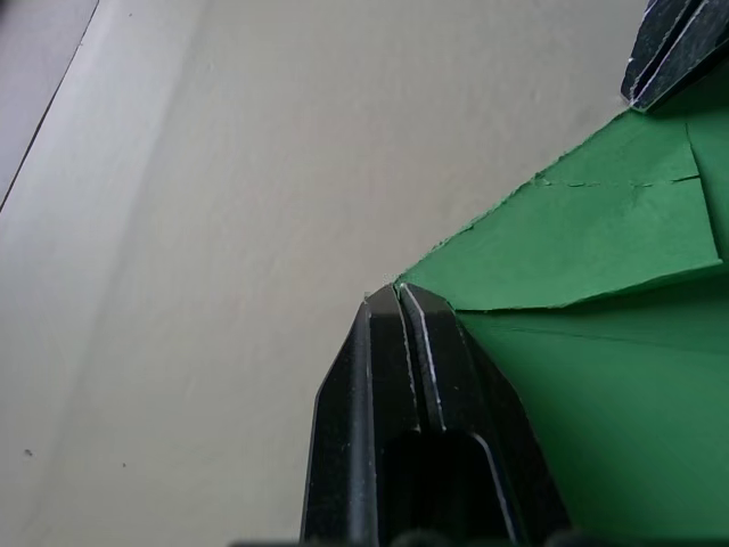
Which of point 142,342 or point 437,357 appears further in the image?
point 142,342

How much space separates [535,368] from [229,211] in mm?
96

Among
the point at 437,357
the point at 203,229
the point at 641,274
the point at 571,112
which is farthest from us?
the point at 203,229

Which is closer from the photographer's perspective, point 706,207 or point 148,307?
point 706,207

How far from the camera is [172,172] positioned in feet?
0.492

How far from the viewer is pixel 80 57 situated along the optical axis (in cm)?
19.8

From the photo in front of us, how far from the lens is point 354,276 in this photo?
0.113 metres

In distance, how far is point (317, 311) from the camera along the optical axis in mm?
113

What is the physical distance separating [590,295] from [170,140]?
0.143m

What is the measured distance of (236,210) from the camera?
13.5cm

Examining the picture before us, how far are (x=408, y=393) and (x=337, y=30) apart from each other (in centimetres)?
14.1

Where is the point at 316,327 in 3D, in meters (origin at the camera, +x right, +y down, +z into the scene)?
(-0.012, 0.014, 0.111)

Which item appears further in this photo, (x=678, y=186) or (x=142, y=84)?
(x=142, y=84)

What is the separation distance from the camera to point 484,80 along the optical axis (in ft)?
0.418

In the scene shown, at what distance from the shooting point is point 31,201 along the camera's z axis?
16.7 centimetres

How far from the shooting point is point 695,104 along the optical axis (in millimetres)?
102

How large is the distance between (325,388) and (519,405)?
0.029m

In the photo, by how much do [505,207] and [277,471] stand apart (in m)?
0.080

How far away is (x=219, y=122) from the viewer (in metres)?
0.154

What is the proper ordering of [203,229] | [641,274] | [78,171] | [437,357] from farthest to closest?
[78,171], [203,229], [641,274], [437,357]

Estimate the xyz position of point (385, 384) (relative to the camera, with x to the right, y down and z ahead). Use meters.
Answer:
(0.003, 0.016, 0.064)

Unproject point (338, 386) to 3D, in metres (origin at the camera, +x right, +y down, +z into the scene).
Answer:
(-0.004, 0.017, 0.066)

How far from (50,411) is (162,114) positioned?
0.107 m
